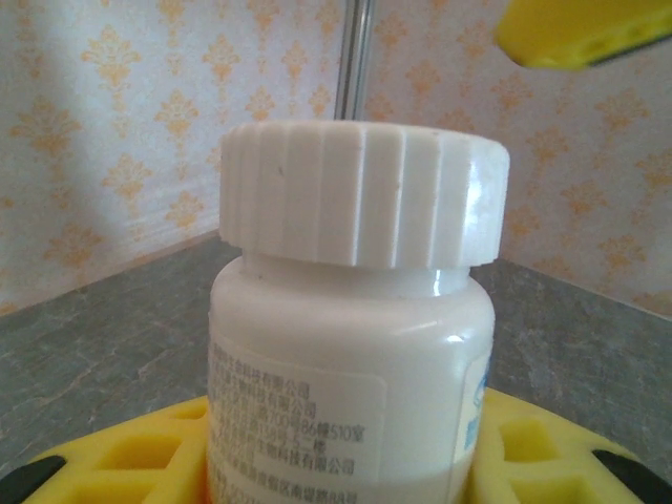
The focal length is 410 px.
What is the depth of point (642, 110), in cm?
52.7
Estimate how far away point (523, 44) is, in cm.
12.7
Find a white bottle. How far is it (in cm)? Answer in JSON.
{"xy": [351, 319], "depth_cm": 4.7}
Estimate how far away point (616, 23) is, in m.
0.122
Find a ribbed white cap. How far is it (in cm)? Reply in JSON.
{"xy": [372, 194], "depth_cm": 4.4}
